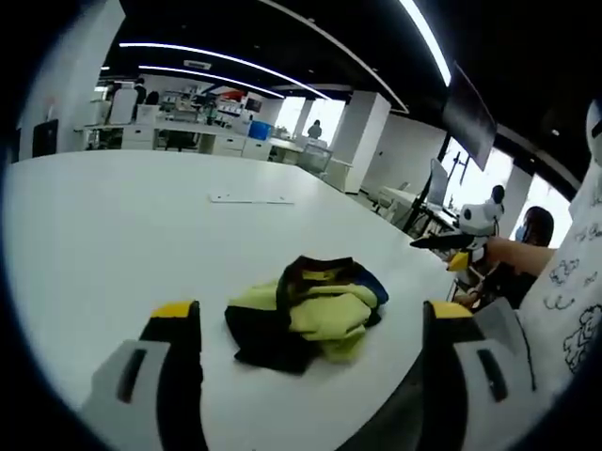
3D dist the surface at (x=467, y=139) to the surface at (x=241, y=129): 2.89 meters.
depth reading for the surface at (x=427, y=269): 0.57 meters.
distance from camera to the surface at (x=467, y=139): 0.68 meters.
